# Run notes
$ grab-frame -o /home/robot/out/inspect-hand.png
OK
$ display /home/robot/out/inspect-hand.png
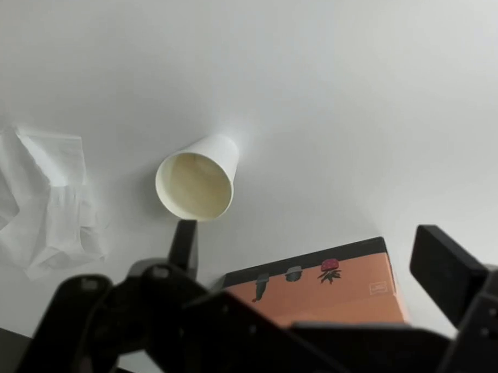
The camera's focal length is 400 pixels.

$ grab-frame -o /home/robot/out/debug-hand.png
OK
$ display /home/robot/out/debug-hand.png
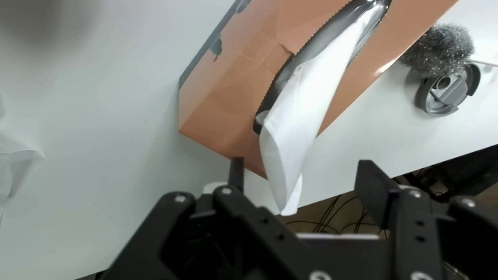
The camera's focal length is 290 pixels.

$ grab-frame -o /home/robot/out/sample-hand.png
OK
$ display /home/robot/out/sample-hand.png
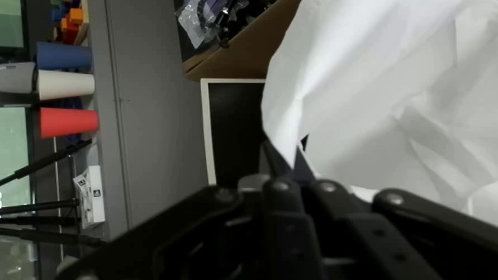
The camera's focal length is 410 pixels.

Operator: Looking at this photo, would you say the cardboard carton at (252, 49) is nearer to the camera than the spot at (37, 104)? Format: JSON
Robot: {"estimate": true}
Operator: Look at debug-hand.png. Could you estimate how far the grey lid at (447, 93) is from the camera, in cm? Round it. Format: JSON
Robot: {"estimate_cm": 42}
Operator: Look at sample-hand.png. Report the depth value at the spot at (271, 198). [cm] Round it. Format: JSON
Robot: {"estimate_cm": 12}
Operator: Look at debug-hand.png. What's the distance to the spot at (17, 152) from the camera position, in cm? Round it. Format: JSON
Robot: {"estimate_cm": 33}
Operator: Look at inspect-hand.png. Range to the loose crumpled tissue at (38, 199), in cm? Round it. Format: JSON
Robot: {"estimate_cm": 60}
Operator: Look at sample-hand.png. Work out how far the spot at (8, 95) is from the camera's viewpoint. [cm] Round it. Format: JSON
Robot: {"estimate_cm": 132}
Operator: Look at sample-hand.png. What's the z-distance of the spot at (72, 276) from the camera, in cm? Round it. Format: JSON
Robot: {"estimate_cm": 9}
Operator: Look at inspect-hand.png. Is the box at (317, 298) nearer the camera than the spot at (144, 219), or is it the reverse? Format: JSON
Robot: {"estimate": "box at (317, 298)"}
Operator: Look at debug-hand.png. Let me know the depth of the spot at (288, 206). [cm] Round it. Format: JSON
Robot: {"estimate_cm": 17}
